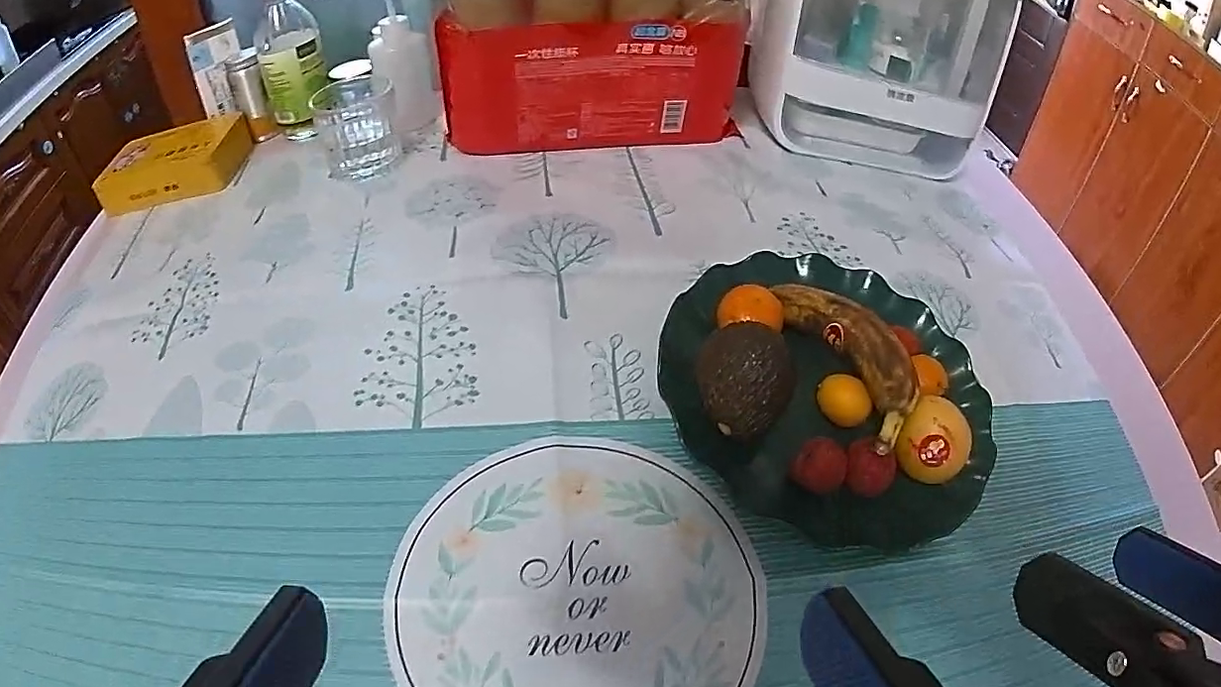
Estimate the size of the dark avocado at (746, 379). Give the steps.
True span: about 6.5 cm
Opposite edges: (728, 326), (764, 432)
Span in pixels = sqrt((764 - 728)^2 + (432 - 326)^2) = 112 px
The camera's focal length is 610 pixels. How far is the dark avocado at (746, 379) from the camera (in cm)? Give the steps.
Depth = focal length * true span / span in pixels = 610 * 6.5 / 112 = 35.4 cm
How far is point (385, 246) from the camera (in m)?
0.478
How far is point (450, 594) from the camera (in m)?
0.314
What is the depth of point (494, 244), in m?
0.475
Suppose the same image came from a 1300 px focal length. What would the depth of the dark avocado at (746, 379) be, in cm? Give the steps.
Depth = focal length * true span / span in pixels = 1300 * 6.5 / 112 = 75.4 cm
